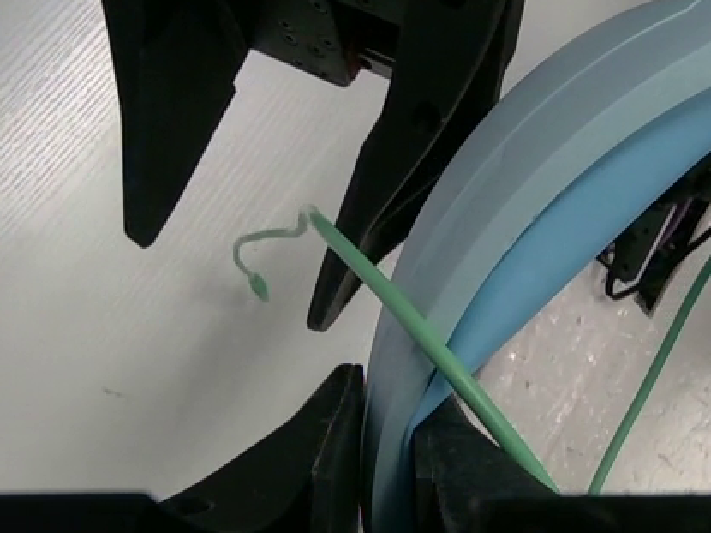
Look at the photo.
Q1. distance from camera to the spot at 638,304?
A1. about 55.6 cm

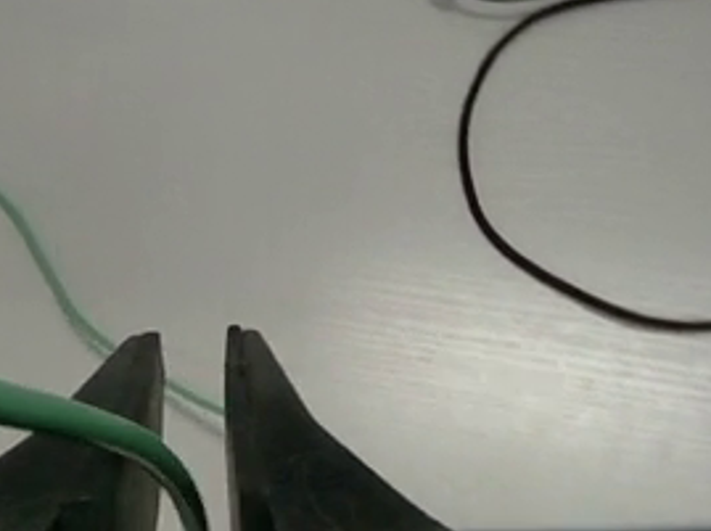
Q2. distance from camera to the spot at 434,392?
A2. about 43.2 cm

